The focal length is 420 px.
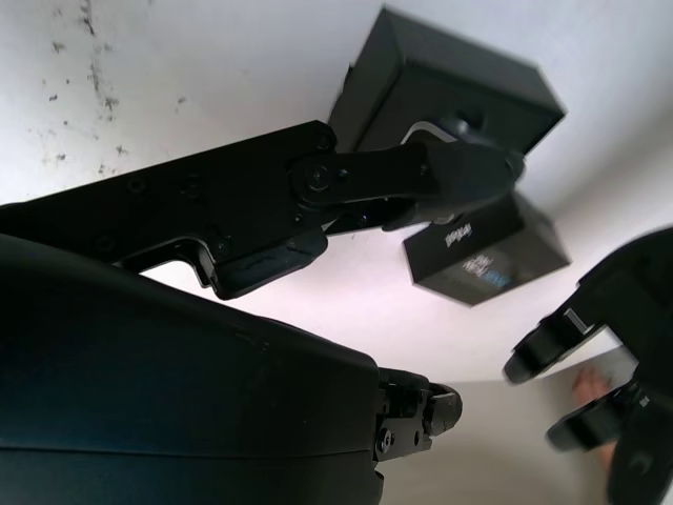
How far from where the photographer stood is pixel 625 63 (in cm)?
21.0

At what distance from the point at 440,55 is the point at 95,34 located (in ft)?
0.446

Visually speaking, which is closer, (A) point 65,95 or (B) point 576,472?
(A) point 65,95

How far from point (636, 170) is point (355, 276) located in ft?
0.747

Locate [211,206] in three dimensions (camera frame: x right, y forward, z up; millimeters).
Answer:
(-26, 79, 9)

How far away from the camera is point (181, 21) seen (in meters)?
0.162

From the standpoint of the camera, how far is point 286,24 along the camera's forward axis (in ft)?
0.553

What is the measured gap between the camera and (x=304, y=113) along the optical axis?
0.684 feet

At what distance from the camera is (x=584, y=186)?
29.7cm

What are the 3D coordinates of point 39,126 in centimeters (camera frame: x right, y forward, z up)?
(-14.5, 19.4, 6.0)

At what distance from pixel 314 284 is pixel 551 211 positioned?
20.5 cm

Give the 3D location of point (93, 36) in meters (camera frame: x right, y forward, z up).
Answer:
(-0.100, 0.162, 0.086)

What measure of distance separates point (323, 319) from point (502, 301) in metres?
0.205

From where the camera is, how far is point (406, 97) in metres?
0.160

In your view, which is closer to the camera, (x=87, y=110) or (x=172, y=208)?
(x=172, y=208)

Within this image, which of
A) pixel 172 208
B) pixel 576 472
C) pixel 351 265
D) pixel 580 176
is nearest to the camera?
pixel 172 208

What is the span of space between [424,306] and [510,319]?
15.2 centimetres

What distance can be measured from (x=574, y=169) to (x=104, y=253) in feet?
0.960

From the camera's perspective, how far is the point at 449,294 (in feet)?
1.093

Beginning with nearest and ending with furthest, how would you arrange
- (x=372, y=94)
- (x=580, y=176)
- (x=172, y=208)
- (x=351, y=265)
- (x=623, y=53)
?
(x=172, y=208)
(x=372, y=94)
(x=623, y=53)
(x=580, y=176)
(x=351, y=265)

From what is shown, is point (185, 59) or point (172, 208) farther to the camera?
point (185, 59)

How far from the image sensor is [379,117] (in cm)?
16.7

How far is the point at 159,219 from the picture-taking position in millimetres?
75
